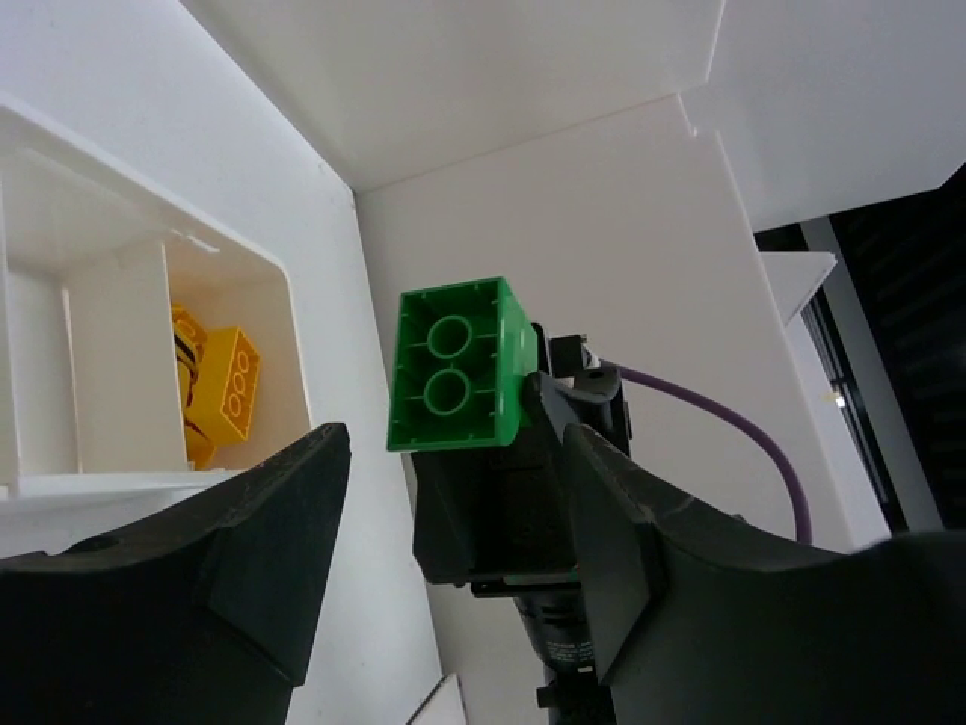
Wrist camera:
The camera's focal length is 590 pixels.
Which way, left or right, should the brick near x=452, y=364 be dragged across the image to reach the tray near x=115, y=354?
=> Left
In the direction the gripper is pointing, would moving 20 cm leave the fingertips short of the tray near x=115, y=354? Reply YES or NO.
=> NO
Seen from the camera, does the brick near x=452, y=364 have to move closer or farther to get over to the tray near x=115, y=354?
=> Farther
